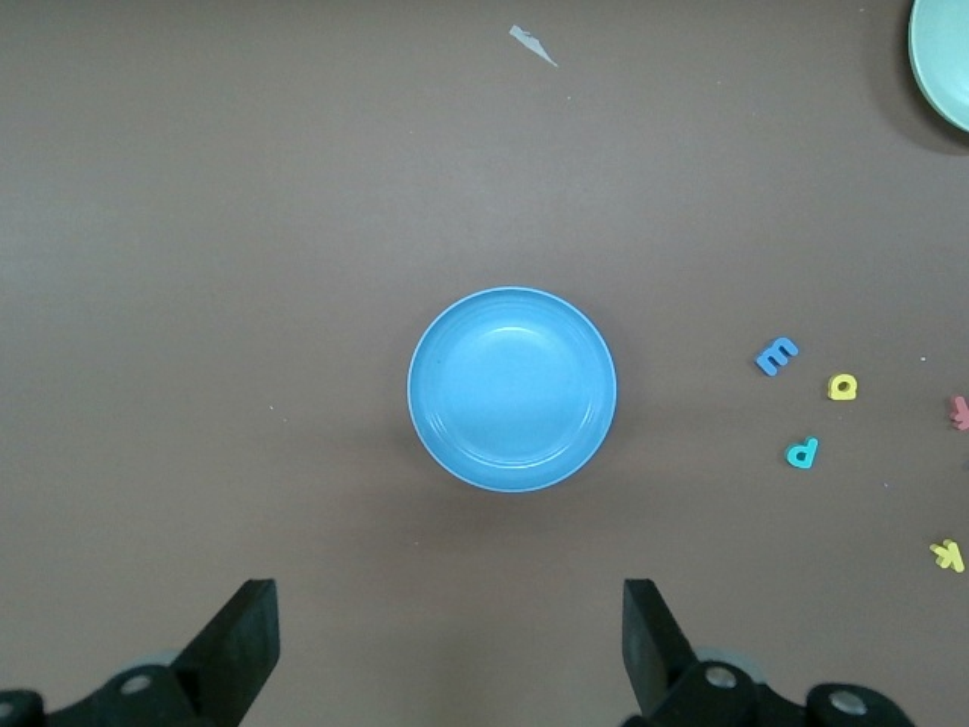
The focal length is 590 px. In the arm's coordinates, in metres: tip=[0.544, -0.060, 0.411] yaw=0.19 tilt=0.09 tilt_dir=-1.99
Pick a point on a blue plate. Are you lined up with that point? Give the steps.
Blue plate: pixel (512, 371)
Going straight down, the gripper lands at: (500, 365)
Gap right in the image ≈ 0.012 m
Gap up in the image ≈ -0.006 m
Image right, in the arm's axes = (cos(yaw), sin(yaw)) = (cos(0.19), sin(0.19)) = (0.982, 0.189)
Image up, in the arm's axes = (-sin(yaw), cos(yaw)) = (-0.189, 0.982)
Move = gap right * image right + gap up * image up = 0.012 * (0.982, 0.189) + (-0.006) * (-0.189, 0.982) = (0.013, -0.004) m
New position = tip + move = (0.544, -0.060) + (0.013, -0.004) = (0.557, -0.064) m
Distance to move = sqrt(0.013^2 + (-0.004)^2) = 0.014 m
Lined up (within 0.02 m)? 0.014 < 0.02, so yes
